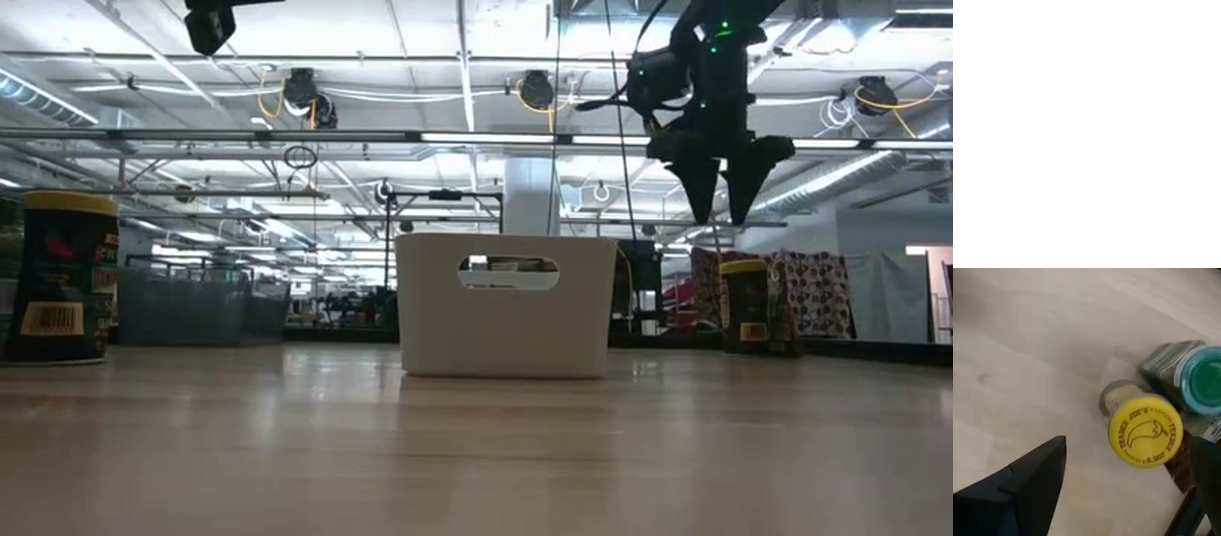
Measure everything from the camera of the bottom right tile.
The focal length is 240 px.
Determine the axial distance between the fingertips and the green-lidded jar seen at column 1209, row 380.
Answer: 56 mm
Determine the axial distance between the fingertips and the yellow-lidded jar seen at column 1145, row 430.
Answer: 44 mm
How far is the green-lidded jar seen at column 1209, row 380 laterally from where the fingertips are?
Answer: Right by 57 mm
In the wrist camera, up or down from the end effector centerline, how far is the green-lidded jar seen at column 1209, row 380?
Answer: Up by 15 mm
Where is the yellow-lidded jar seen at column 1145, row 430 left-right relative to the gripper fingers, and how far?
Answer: Right by 15 mm
